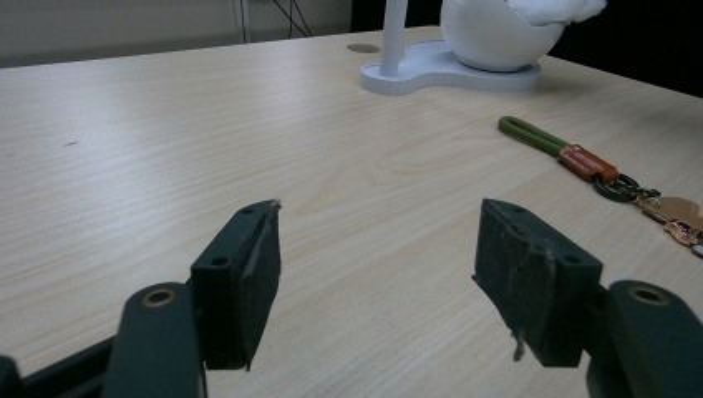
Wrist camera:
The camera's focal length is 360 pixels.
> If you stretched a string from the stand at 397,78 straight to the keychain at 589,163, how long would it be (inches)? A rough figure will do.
Somewhere around 8 in.
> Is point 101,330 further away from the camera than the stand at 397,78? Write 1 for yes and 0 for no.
0
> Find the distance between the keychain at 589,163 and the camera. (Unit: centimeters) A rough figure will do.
Roughly 26 cm.
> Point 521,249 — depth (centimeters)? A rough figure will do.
8 cm or so.
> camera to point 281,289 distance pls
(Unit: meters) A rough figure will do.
Maybe 0.16 m.
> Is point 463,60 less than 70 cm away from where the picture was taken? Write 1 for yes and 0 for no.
1
